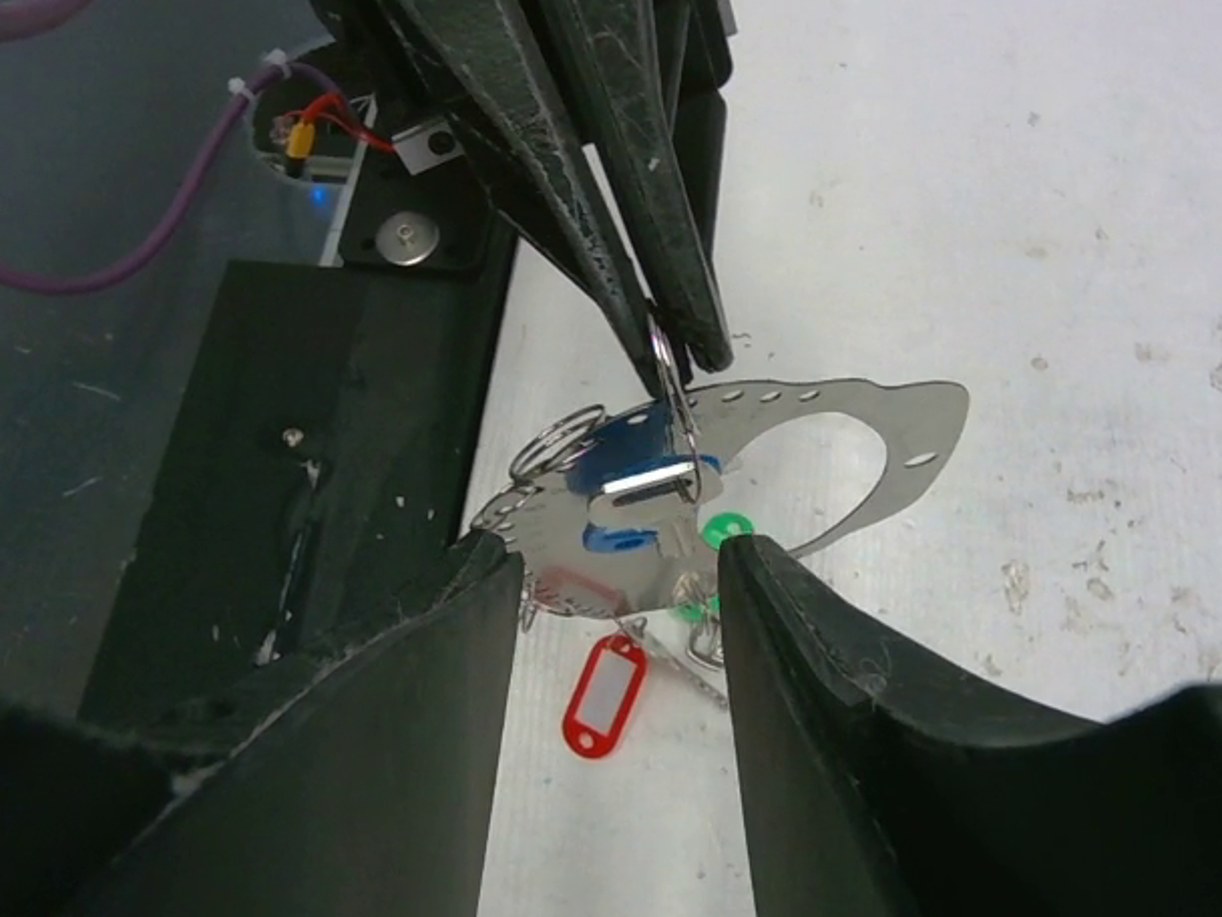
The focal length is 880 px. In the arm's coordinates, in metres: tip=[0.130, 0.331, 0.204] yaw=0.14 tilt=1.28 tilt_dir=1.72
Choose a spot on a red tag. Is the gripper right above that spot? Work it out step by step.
Red tag: at (612, 674)
Going straight down, the gripper lands at: (650, 705)
Error right in the picture ≈ -0.016 m
Error up in the picture ≈ 0.011 m
Picture right, in the arm's axes = (cos(yaw), sin(yaw)) = (cos(0.14), sin(0.14)) = (0.990, 0.140)
Picture up, in the arm's axes = (-sin(yaw), cos(yaw)) = (-0.140, 0.990)
Move = error right × picture right + error up × picture up = -0.016 × (0.990, 0.140) + 0.011 × (-0.140, 0.990) = (-0.017, 0.009) m
Goal = tip + move = (0.130, 0.331) + (-0.017, 0.009) = (0.113, 0.340) m
Distance to move = √((-0.017)² + 0.009²) = 0.019 m
Lined up (within 0.02 m)? 0.019 < 0.02, so yes
